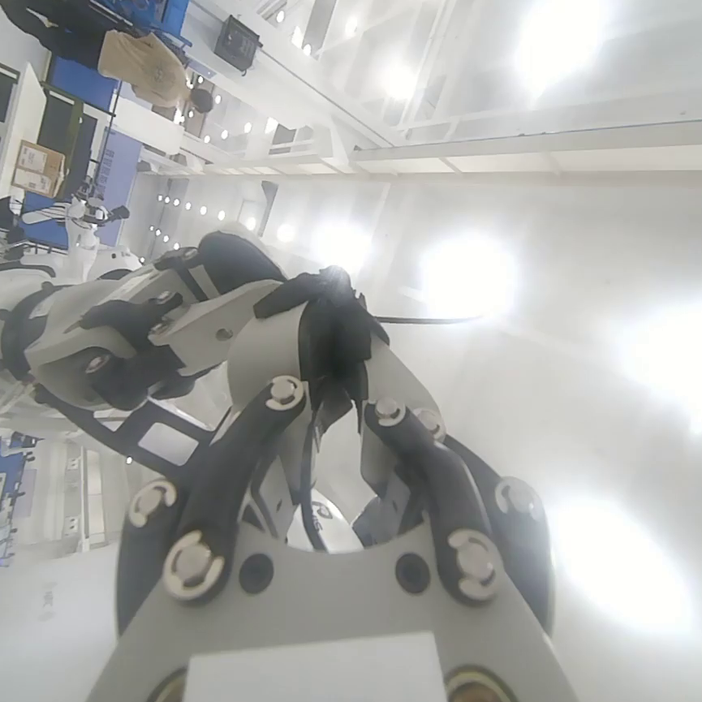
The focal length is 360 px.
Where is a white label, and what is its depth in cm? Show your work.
Location: (376, 691)
Edges: (186, 689), (444, 689)
Apparent span = 444 - 186 = 258 px
Actual span ≈ 3.6 cm
Distance from the camera = focal length · actual span / apparent span = 360 · 3.6 / 258 = 5.0 cm
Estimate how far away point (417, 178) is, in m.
3.531
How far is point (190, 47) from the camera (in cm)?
337.0
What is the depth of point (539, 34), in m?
2.800
